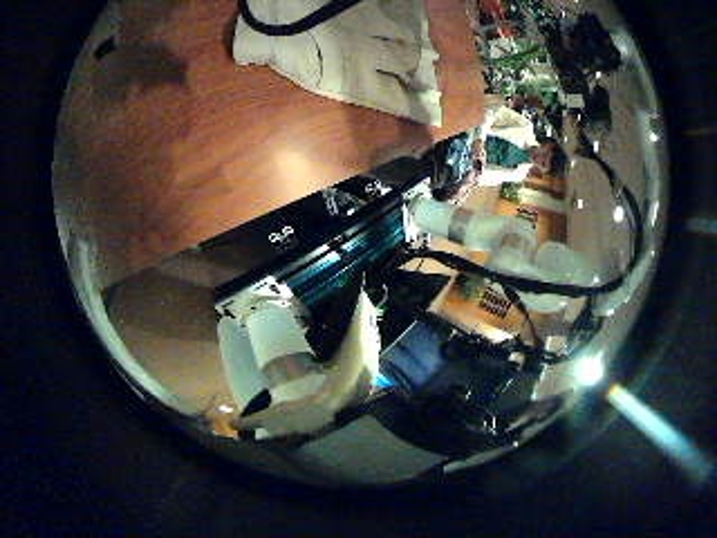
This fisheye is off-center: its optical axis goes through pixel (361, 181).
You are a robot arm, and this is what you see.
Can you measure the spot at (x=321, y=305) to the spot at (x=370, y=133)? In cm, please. Approximately 38.4 cm
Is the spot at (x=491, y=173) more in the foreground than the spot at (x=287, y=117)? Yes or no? No
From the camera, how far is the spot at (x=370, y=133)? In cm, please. Approximately 26.8 cm
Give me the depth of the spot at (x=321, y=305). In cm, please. Approximately 32.8 cm
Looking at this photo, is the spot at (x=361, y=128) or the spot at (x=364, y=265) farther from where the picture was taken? The spot at (x=364, y=265)
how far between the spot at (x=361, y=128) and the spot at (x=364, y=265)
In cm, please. Approximately 31.9 cm
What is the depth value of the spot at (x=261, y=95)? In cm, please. Approximately 16.2 cm
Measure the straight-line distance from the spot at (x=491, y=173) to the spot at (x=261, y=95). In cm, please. Approximately 132.4 cm
